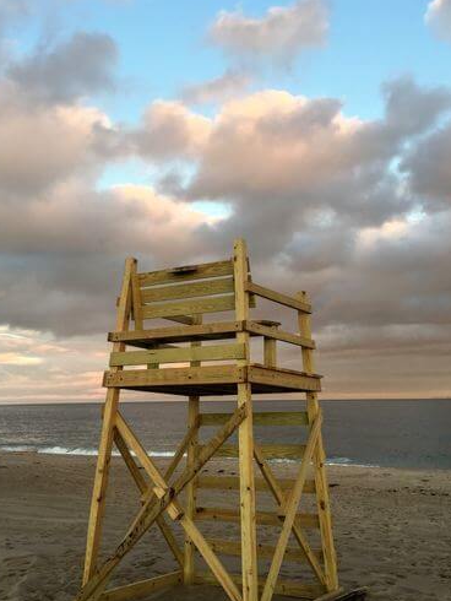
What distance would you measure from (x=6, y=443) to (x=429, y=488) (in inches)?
1956

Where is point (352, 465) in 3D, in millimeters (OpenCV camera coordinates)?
(9003, 11756, 41565)

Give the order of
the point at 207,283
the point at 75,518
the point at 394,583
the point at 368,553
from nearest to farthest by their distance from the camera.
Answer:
the point at 207,283 → the point at 394,583 → the point at 368,553 → the point at 75,518

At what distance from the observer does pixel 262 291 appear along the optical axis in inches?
238

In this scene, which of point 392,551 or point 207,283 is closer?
point 207,283

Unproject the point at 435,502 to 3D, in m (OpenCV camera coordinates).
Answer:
(6.59, 6.34, 18.39)

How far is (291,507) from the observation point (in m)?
5.95

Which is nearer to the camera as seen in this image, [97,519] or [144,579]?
[97,519]

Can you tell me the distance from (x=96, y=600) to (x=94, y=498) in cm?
104

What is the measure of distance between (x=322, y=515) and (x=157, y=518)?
1.87 metres

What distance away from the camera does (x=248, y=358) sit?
555 centimetres

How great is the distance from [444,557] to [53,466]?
2056 cm

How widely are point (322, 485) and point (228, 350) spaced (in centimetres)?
215

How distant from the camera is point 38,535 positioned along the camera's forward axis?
10214 mm

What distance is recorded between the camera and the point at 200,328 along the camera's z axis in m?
5.97

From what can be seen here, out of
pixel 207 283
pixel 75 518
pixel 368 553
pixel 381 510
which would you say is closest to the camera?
pixel 207 283

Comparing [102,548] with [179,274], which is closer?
[179,274]

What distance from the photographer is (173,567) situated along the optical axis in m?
8.15

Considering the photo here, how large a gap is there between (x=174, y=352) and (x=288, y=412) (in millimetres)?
1914

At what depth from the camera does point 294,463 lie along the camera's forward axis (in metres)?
39.3

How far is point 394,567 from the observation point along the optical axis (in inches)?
316

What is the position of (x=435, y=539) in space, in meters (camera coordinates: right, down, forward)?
(3.70, 4.21, 10.31)

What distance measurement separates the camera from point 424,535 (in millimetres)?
10730
